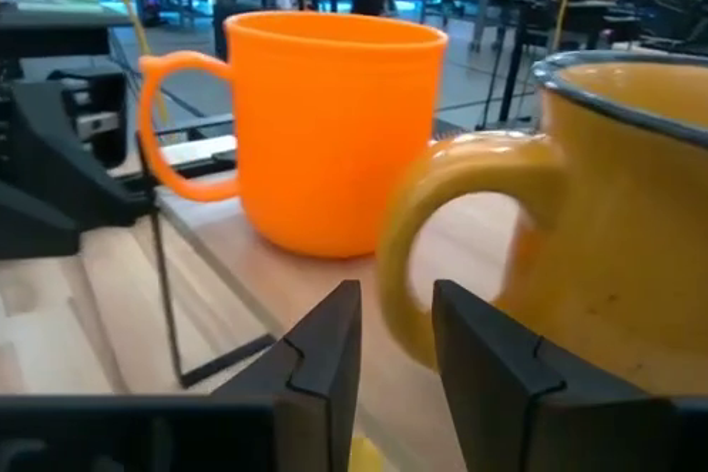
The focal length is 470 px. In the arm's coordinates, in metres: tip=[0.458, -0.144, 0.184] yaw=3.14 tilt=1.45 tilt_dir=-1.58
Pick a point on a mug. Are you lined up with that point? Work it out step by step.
Mug: at (329, 73)
Going straight down, the gripper lands at: (386, 438)
Gap right in the picture ≈ -0.023 m
Gap up in the picture ≈ 0.070 m
Picture right, in the arm's axes = (cos(yaw), sin(yaw)) = (cos(3.14), sin(3.14)) = (-1.000, 0.002)
Picture up, in the arm's axes = (-sin(yaw), cos(yaw)) = (-0.002, -1.000)
Move = gap right × picture right + gap up × picture up = -0.023 × (-1.000, 0.002) + 0.070 × (-0.002, -1.000) = (0.023, -0.070) m
New position = tip + move = (0.458, -0.144) + (0.023, -0.070) = (0.481, -0.214) m
Length of the move = √(0.023² + (-0.070)²) = 0.074 m
Lined up (within 0.02 m)? 0.074 ≥ 0.02, so no
